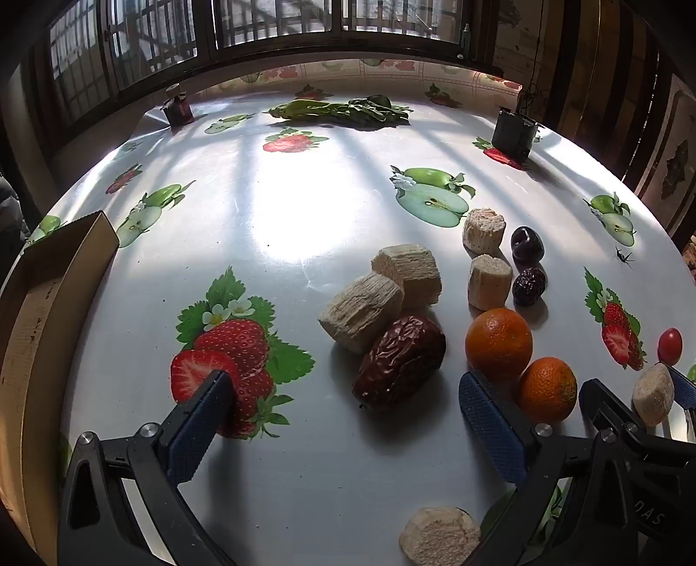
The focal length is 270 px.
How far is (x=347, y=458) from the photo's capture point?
9.3 centimetres

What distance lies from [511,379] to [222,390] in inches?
4.95

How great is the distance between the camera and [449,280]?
14.6 cm

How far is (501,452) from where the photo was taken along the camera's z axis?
0.066 m

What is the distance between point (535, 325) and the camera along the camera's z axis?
0.415 feet

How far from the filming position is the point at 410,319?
0.105 metres

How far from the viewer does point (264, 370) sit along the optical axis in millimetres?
115

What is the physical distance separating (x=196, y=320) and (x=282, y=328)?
5.0 cm

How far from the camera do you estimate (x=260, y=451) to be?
93 mm

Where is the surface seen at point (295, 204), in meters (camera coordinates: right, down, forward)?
(-0.038, -0.066, 0.187)

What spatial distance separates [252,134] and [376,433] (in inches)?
14.15

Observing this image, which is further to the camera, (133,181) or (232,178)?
(133,181)

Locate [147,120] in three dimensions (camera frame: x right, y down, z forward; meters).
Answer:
(-0.456, -0.394, 0.383)

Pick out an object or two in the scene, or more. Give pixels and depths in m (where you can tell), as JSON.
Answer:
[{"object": "small jar", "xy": [179, 109], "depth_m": 0.377}, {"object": "cardboard box", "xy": [48, 305]}, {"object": "fruit-print tablecloth", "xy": [270, 209], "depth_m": 0.184}, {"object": "large red date", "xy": [400, 364], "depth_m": 0.094}]

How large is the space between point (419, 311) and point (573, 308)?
11.5 cm

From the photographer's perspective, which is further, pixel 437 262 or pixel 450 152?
pixel 450 152

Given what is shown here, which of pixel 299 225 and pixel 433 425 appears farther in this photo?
pixel 299 225

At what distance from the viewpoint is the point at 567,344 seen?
11.8cm
